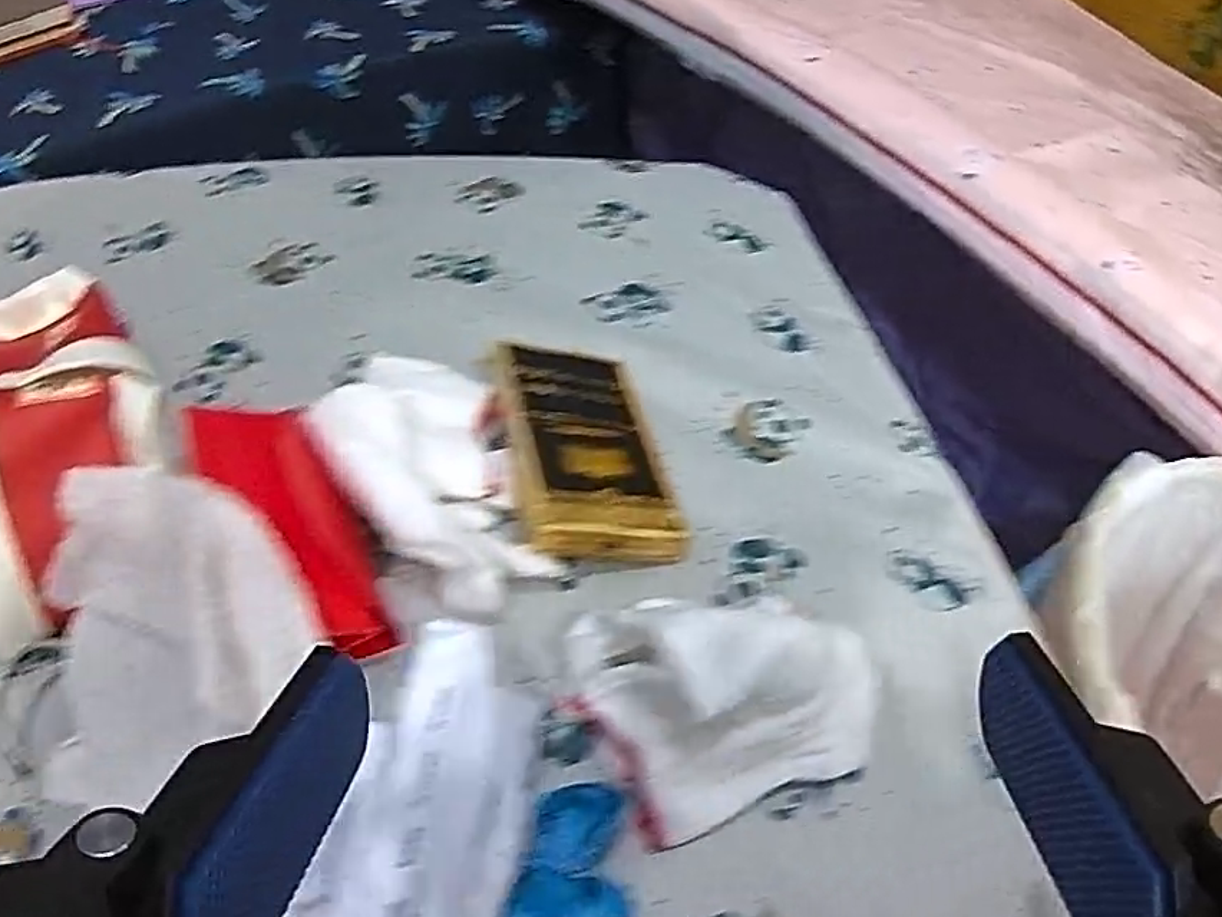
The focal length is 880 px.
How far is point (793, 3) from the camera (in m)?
0.72
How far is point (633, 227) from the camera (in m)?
0.46
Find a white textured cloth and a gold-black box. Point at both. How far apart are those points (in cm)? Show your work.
White textured cloth: pixel (739, 703), depth ≈ 21.8 cm
Gold-black box: pixel (588, 477), depth ≈ 29.7 cm
Difference across the image ≈ 6.9 cm
Depth difference = 29.7 - 21.8 = 7.9 cm
Straight-line distance = sqrt(difference across the image^2 + depth difference^2) = sqrt(6.9^2 + 7.9^2) = 10.5 cm
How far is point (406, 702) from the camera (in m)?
0.21
